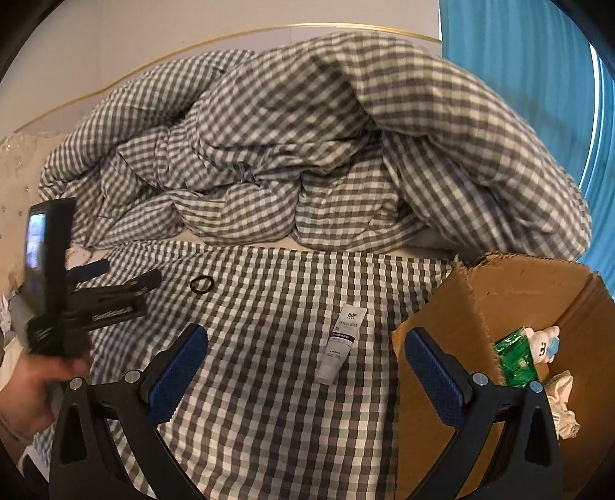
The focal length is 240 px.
Q1. Which is further into the scene, the rumpled checked duvet at <308, 154> or the white tube at <342, 344>?
A1. Probably the rumpled checked duvet.

Q2. depth from camera for the cardboard box at <438, 319>
Round it.
A2. Its depth is about 6in.

Q3. What's the distance from my viewpoint to the point at <400, 130>? Round it.
A3. About 10in from the camera.

Q4. Find the distance between the point at <307, 409> and the camera. Round it.
A4. That's 8in.

Q5. how far apart the rumpled checked duvet at <308, 154> and the white tube at <342, 344>
Round it.
A5. Close to 10in.

Q6. What's the camera-distance offset of the point at <290, 72> beyond the point at <497, 274>? Round it.
A6. Just about 3in.

Q7. The cardboard box at <438, 319> is how far from the point at <307, 409>? Round it.
A7. Approximately 6in.

